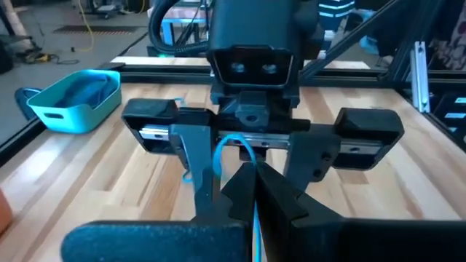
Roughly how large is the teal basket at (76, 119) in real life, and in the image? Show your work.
Actual span ≈ 15.7 cm
Opposite edges: (44, 123), (119, 79)
Span in pixels = √((119 - 44)² + (123 - 79)²) = 87 px
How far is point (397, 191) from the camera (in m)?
0.315
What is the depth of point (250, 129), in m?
0.164
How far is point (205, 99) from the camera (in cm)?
51.6
